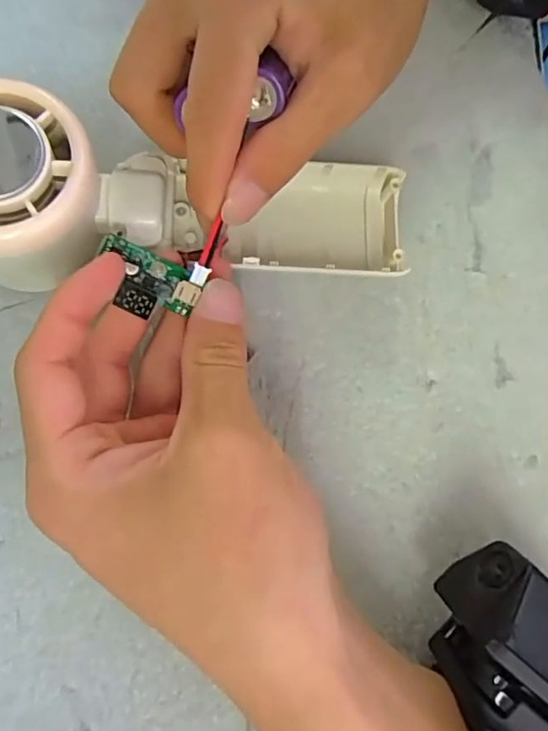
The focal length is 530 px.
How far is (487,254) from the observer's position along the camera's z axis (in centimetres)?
21.7

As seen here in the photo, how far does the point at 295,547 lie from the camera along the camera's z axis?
13.5 cm

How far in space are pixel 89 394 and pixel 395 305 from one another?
12.1 centimetres

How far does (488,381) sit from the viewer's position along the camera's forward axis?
0.213 m

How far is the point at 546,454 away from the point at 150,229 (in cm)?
16.9

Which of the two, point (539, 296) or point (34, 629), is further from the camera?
point (539, 296)

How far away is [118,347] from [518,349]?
0.152m

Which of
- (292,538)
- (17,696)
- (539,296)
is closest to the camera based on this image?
(292,538)

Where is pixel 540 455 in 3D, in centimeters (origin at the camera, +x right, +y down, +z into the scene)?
(10.0, 3.3, 21.2)

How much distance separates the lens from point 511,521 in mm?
209

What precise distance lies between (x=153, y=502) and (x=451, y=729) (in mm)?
102

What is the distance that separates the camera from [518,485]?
0.688 feet

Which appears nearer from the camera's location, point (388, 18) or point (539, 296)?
point (388, 18)

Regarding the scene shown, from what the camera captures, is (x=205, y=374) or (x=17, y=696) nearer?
(x=205, y=374)

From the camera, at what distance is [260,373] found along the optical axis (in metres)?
0.209

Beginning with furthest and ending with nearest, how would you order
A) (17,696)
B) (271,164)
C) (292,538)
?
(17,696) > (271,164) > (292,538)

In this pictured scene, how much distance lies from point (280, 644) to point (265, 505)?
0.031 meters

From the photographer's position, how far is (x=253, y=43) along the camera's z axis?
0.467ft

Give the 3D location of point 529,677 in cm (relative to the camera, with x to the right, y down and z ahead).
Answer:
(7.0, 8.6, 16.2)

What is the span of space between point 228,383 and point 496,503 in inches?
4.72

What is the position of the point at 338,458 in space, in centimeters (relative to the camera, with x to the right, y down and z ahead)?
(2.4, 3.4, 20.8)

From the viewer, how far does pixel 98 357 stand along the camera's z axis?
0.542ft

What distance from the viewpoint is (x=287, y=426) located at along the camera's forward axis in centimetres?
20.7
